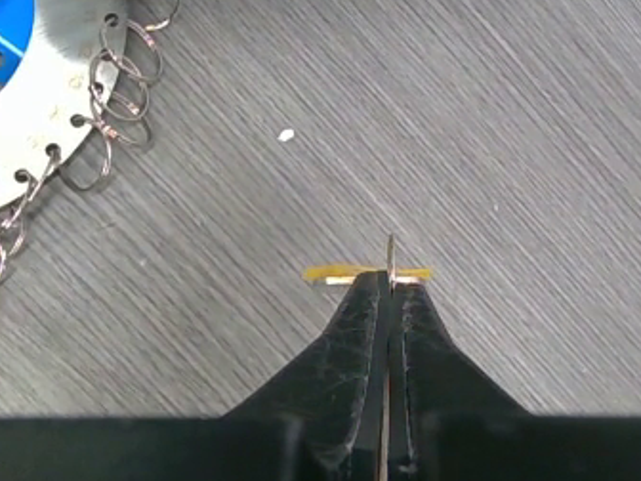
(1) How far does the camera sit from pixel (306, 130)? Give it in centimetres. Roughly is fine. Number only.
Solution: 26
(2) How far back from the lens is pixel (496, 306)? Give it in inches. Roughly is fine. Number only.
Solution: 11
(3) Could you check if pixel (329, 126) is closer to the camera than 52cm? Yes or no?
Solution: yes
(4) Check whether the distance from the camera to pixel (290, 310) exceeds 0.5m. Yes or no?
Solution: no
